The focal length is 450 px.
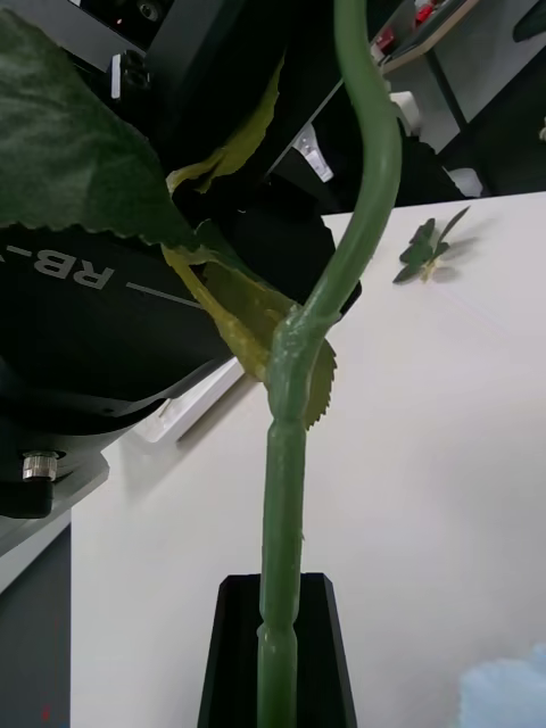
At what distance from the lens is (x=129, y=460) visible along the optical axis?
2.385 feet

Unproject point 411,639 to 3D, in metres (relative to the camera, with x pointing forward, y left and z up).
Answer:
(0.269, -0.088, -0.167)

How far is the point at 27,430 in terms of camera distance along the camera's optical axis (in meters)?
0.128

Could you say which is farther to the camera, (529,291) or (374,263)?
(374,263)

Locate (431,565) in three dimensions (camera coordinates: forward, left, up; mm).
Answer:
(293, -108, -132)

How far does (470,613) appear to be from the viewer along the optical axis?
0.849ft

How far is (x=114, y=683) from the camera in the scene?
1.330ft

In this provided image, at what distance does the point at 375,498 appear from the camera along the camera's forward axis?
35.9 cm

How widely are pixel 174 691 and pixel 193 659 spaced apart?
1.02 inches

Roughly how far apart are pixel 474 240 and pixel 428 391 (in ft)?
0.745

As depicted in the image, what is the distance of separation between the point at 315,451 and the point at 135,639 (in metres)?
0.250

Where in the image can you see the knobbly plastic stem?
(290, 501)

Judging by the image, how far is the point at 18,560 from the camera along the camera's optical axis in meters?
2.580

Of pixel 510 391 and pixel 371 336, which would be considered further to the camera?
pixel 371 336

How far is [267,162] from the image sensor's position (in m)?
0.096

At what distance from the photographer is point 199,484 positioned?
1.781 feet

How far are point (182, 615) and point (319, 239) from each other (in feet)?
1.301

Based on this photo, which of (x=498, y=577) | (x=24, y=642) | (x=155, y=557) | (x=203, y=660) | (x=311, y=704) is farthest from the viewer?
(x=24, y=642)
